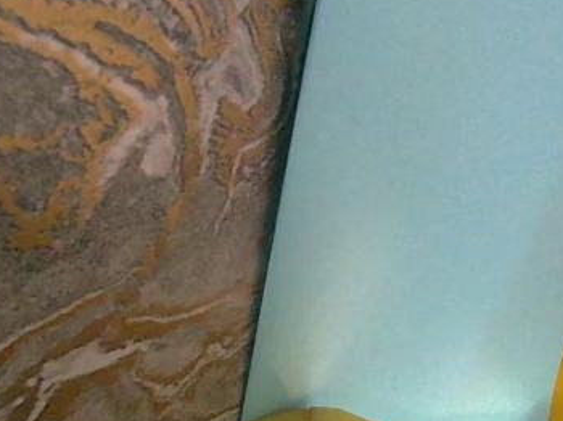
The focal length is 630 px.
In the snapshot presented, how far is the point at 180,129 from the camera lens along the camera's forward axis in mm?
62

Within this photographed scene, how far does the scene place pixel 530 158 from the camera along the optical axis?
0.107m

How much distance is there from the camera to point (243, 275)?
0.075 m

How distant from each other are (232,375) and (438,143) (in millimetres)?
42

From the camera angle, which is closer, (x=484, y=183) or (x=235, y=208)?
(x=235, y=208)

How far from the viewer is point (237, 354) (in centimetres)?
7.9

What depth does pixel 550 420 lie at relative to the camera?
0.535 feet

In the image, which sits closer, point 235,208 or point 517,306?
point 235,208

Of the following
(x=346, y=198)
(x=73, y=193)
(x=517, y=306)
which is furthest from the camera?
(x=517, y=306)

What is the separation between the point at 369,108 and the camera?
77 mm

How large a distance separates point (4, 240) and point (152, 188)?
0.047 feet

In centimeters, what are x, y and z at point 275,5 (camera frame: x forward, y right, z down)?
(6.5, -0.1, -2.1)

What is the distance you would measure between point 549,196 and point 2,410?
97 mm

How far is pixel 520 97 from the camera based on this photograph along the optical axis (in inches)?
3.87

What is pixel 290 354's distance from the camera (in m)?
0.084

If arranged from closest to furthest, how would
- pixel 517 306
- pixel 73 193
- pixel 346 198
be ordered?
1. pixel 73 193
2. pixel 346 198
3. pixel 517 306

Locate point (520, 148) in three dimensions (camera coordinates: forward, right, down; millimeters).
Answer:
(104, 40, -10)

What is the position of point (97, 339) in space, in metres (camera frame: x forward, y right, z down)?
(0.063, -0.018, 0.013)

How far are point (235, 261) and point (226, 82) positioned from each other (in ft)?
0.069

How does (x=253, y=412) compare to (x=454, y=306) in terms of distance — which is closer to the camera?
(x=253, y=412)

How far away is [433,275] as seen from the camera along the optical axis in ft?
0.326

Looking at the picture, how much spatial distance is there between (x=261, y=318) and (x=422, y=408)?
0.049 metres
